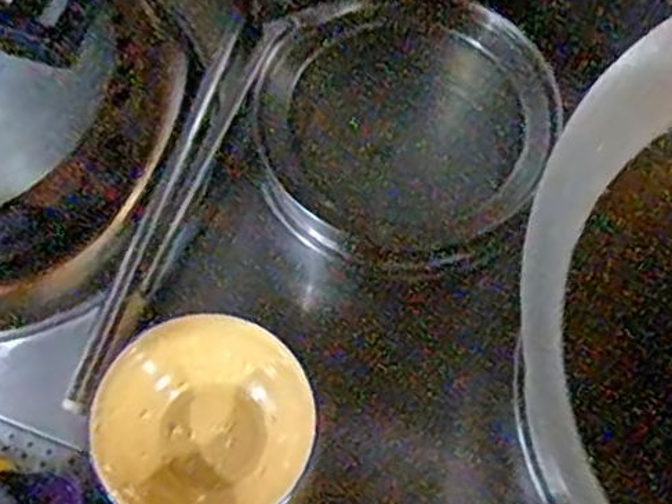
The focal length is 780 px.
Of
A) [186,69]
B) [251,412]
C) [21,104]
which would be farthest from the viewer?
[186,69]

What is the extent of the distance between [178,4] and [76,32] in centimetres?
12.2

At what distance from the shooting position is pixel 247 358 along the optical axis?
73.8 cm

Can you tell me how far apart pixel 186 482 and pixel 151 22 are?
1.367 feet

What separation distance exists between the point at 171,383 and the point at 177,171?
0.21 meters

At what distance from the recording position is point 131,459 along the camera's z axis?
683mm

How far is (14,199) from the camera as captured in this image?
0.70 meters

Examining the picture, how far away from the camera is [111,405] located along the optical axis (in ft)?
2.17

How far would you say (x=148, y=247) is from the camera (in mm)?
747

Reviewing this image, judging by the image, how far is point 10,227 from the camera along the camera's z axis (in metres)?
0.71

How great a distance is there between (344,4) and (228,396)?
0.43 m

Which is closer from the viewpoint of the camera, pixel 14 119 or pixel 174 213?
pixel 14 119

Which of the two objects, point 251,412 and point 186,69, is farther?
point 186,69

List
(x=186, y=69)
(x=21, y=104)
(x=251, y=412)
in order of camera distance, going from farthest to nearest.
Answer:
1. (x=186, y=69)
2. (x=251, y=412)
3. (x=21, y=104)

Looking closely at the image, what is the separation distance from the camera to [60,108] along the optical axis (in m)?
0.68

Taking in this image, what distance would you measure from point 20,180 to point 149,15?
0.19 metres

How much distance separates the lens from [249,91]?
827mm

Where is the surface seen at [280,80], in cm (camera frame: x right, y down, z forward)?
(-5.8, -17.8, 83.9)

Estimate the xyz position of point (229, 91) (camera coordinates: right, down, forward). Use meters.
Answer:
(-0.109, -0.162, 0.814)

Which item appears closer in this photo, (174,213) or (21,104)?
(21,104)

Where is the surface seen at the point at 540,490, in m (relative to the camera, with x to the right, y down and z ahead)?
(0.179, 0.210, 0.675)

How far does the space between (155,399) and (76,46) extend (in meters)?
0.31

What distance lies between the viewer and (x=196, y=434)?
2.319ft
